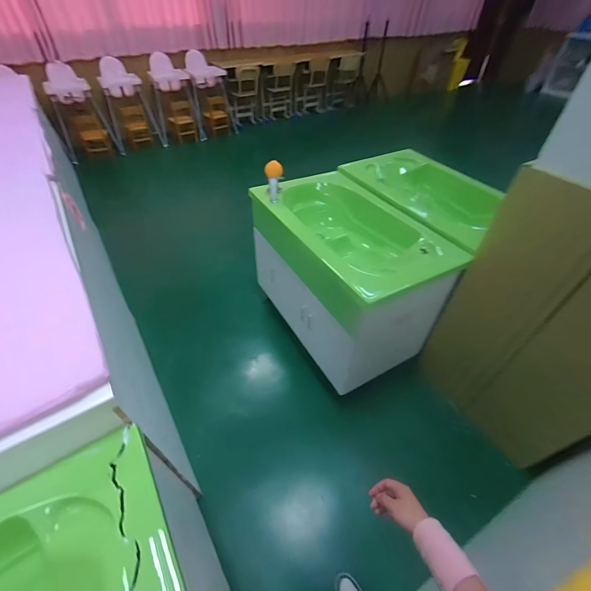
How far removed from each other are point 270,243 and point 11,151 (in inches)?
65.61

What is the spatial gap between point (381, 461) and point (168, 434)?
42.91 inches

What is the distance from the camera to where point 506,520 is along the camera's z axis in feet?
5.03

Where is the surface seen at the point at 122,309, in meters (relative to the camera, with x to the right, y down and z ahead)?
(-0.960, 0.083, 1.708)

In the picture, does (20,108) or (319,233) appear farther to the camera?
(20,108)

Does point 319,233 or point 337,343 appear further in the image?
point 319,233

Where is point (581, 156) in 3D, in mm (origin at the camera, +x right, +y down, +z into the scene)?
(709, -343, 762)

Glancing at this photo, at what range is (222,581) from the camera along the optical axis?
0.94 metres

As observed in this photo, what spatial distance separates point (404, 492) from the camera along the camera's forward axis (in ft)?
1.79

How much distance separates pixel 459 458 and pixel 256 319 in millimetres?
1464

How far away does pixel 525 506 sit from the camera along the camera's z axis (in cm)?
146.7

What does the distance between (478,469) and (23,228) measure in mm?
2978

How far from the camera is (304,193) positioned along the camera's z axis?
1648 millimetres

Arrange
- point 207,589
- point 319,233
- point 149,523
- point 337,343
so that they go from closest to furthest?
point 149,523 → point 207,589 → point 337,343 → point 319,233

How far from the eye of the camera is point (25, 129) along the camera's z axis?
1939 mm

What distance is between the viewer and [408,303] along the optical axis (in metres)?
1.56

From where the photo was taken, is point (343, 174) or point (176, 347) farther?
point (176, 347)

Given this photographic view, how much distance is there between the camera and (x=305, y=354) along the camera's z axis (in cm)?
182.9

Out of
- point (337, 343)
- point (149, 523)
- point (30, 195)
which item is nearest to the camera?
point (149, 523)

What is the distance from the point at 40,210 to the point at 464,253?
238.4 cm

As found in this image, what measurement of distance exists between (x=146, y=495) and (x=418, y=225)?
1449 millimetres

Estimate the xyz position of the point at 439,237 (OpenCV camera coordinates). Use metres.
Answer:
(0.637, -0.254, 1.350)

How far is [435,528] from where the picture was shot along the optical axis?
1.509ft
